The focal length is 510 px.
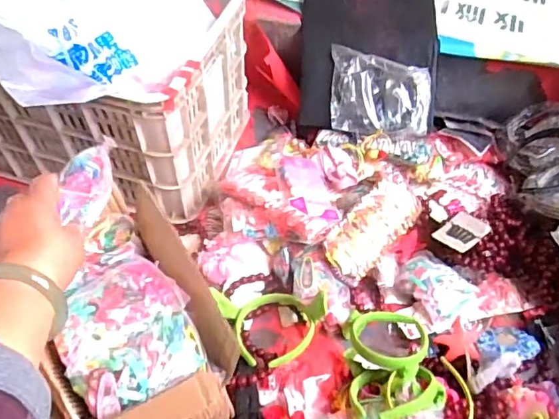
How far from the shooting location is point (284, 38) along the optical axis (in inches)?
42.48

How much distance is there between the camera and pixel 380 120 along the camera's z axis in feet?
3.320

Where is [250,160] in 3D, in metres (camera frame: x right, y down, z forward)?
(-0.058, -0.099, 1.035)

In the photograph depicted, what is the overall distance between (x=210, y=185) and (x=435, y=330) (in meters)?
0.483

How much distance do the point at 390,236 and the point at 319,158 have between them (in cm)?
19.8

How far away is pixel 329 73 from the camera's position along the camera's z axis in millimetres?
1042

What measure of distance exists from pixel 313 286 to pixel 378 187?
9.52 inches

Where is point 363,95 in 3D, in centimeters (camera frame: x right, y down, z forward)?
(16.8, -22.8, 101.6)

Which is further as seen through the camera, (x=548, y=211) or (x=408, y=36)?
(x=408, y=36)

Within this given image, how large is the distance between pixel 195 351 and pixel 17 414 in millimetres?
272

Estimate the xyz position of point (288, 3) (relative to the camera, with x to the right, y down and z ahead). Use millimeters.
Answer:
(19, -442, 1094)

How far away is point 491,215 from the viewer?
0.922 m

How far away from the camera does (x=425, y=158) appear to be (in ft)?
3.186

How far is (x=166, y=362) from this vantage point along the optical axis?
21.24 inches

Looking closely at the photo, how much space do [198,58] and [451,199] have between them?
532 mm

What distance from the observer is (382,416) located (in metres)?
0.662

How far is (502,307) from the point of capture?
86.3cm

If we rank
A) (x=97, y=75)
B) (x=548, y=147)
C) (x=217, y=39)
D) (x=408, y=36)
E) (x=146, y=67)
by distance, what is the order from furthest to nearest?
(x=408, y=36), (x=548, y=147), (x=217, y=39), (x=146, y=67), (x=97, y=75)

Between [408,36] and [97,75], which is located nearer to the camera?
[97,75]

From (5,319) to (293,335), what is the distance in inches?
21.29

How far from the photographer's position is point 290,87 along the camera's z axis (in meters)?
1.108

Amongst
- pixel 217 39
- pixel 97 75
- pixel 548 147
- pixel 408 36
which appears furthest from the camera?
pixel 408 36
